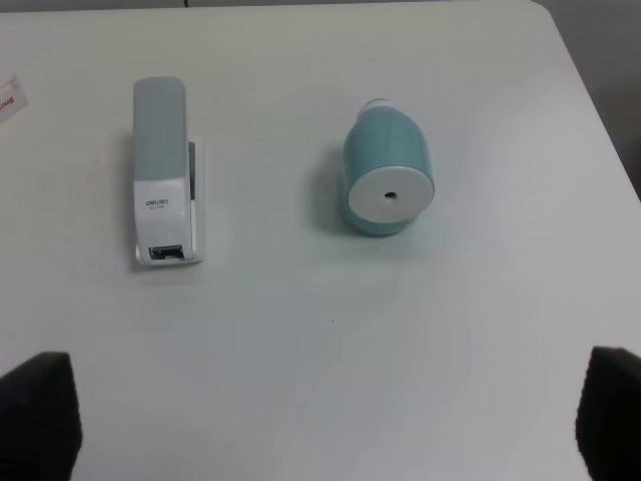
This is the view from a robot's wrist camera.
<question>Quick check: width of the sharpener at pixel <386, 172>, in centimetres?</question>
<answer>6.0 centimetres.</answer>
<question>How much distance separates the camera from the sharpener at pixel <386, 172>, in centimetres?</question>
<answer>39.8 centimetres.</answer>
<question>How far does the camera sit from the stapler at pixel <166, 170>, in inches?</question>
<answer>16.6 inches.</answer>
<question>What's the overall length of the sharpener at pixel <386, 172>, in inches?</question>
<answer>4.0 inches.</answer>
